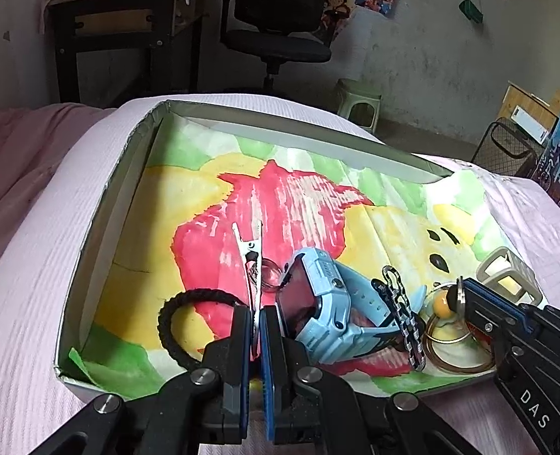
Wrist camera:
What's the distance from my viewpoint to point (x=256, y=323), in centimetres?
11.1 centimetres

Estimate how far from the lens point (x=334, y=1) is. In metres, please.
1.554 metres

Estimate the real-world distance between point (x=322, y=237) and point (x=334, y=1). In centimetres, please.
198.3 centimetres

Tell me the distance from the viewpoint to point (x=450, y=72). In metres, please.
1.900 metres

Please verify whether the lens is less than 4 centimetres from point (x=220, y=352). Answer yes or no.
no

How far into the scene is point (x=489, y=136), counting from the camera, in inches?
50.6 inches

